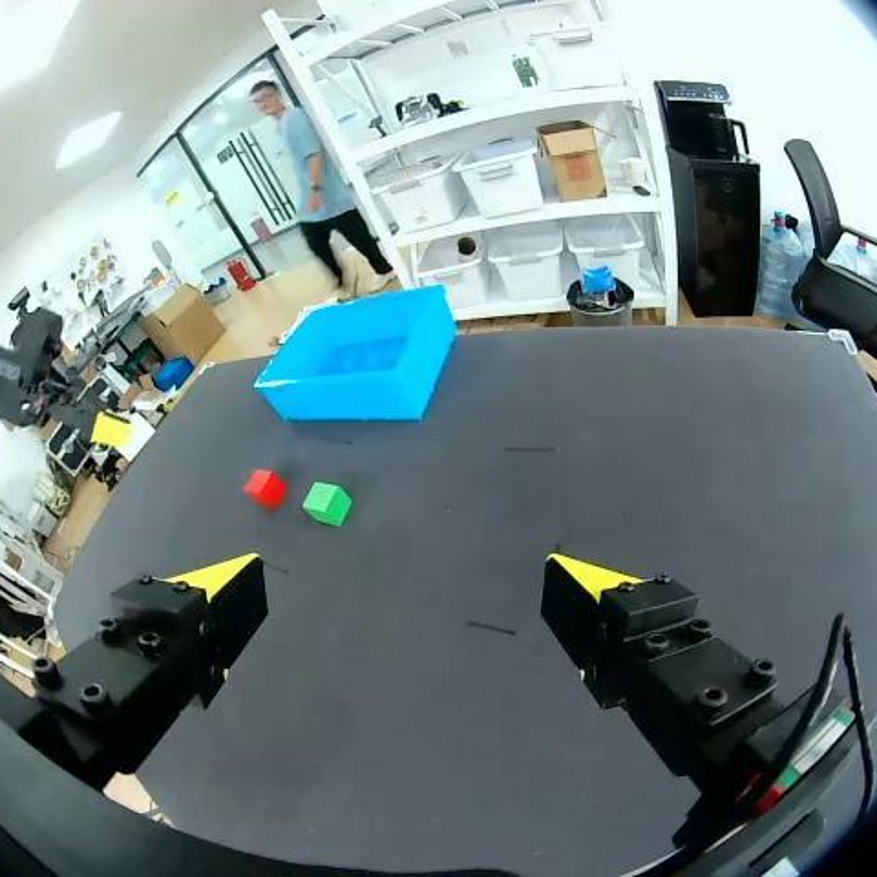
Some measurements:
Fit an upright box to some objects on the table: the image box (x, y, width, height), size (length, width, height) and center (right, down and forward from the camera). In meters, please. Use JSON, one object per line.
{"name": "green cube", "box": [303, 482, 50, 44], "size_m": [0.035, 0.030, 0.027], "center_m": [-0.103, 0.067, 0.355]}

